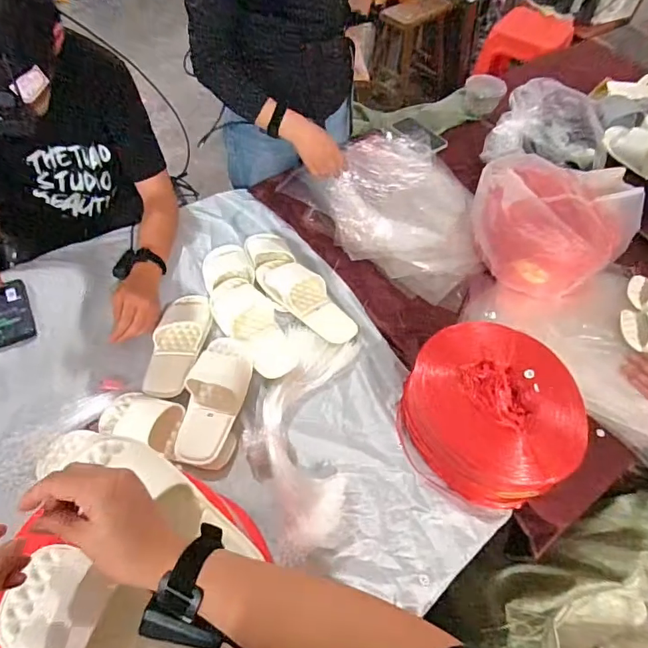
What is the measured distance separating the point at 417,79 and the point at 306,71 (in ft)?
5.242

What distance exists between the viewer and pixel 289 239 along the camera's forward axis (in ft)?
3.449

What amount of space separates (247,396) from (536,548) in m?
0.541

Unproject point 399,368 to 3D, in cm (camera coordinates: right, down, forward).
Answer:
(14.3, 8.5, 88.2)

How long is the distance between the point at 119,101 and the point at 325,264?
0.583 m

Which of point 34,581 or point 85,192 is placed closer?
point 34,581

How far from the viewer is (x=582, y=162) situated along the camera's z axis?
3.772 ft

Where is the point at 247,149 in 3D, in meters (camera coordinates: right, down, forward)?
(-0.187, -0.431, 1.148)

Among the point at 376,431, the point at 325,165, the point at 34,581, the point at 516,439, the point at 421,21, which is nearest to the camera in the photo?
the point at 34,581

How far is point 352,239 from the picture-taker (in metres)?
1.017

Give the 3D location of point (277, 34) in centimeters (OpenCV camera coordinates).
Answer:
(-9.7, -60.8, 97.7)

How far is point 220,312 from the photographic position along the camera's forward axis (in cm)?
92.5

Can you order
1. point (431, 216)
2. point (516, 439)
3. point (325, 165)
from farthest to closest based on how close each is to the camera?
1. point (431, 216)
2. point (325, 165)
3. point (516, 439)

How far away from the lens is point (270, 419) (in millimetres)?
789

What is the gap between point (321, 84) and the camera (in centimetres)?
106.8

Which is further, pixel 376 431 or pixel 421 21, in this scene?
pixel 421 21

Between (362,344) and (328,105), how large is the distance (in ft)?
1.957

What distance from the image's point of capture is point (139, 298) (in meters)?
0.887

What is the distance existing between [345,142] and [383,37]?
1.396m

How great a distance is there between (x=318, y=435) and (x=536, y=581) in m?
0.435

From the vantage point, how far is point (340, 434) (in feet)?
2.687

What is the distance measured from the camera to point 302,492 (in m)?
0.706

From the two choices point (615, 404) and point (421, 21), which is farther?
point (421, 21)
